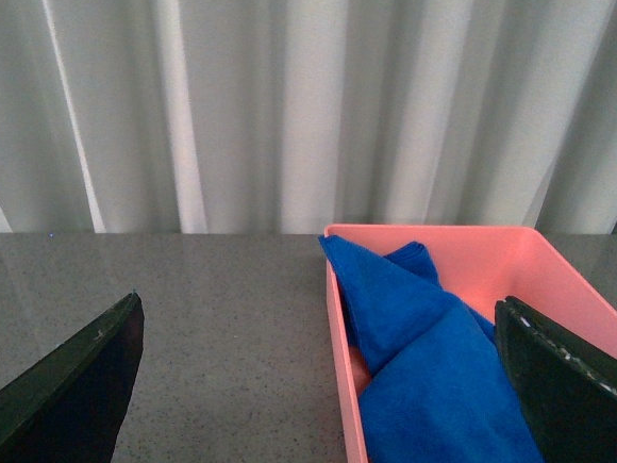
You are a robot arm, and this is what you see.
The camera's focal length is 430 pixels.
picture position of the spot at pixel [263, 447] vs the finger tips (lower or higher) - lower
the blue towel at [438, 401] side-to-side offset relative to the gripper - right: 12.9 centimetres
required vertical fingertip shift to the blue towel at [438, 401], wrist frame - down: 24.9 centimetres
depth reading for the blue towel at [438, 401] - 35.8 centimetres
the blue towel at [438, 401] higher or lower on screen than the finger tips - lower
